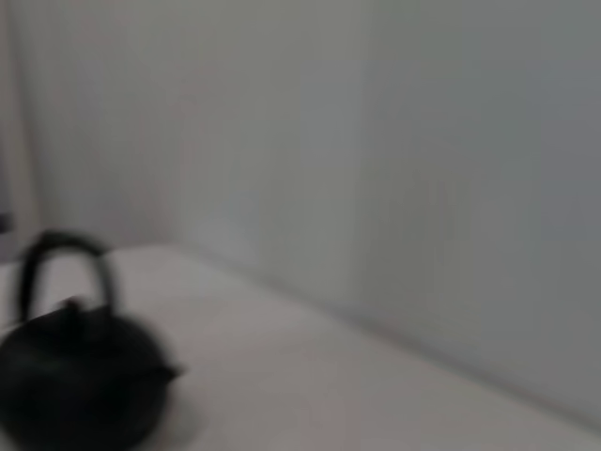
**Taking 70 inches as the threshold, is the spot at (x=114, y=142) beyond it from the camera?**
No

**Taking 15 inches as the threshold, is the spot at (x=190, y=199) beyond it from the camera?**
Yes

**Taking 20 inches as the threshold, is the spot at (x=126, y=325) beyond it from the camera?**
No

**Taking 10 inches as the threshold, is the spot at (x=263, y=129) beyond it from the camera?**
Yes

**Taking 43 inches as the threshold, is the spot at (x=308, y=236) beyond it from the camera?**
No

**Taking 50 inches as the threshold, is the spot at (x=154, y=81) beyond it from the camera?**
No

